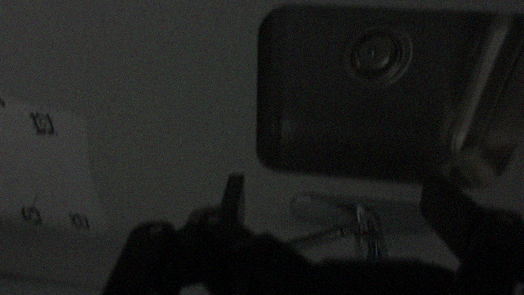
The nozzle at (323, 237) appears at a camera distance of 542 millimetres.
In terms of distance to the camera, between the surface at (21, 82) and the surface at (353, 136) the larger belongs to the surface at (353, 136).
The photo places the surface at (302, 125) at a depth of 661 millimetres.
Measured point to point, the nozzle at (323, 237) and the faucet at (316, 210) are 48 millimetres apart.
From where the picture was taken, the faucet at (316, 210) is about 568 millimetres away.
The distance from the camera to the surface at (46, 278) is 613 millimetres.
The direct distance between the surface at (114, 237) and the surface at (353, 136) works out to 525 millimetres.
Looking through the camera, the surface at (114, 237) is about 681 millimetres away.
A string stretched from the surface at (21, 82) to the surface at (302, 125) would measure 477 millimetres.
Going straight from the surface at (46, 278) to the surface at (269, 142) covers 475 millimetres.
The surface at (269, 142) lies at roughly 630 millimetres from the camera.
